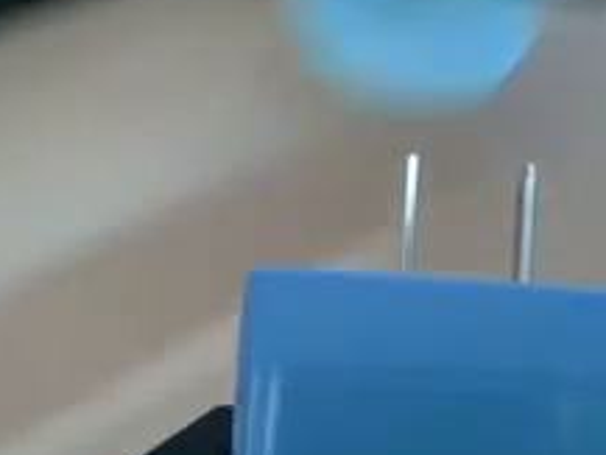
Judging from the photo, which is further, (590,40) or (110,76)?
(590,40)

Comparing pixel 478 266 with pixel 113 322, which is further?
pixel 478 266

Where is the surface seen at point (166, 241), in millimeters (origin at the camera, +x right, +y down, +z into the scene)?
(-46, 5, 312)

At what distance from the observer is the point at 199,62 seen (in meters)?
0.358

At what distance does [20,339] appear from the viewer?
285mm

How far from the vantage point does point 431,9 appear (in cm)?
37.5

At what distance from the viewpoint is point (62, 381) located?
0.919 ft

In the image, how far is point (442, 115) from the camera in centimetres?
36.3

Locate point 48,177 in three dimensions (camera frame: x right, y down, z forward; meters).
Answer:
(-0.087, -0.017, 0.319)

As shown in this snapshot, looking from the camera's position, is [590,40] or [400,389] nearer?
[400,389]

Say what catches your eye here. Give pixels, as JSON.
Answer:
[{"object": "prongs", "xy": [526, 227]}]

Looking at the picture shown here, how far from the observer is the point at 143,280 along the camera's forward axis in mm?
303

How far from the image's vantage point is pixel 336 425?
0.082 m

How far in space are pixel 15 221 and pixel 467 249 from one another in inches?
6.22

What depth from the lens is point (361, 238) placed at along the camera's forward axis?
1.069 feet

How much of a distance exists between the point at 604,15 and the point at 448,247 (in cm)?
15.7

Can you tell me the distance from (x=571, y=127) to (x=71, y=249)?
8.06 inches

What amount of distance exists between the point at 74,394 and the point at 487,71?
0.677 ft
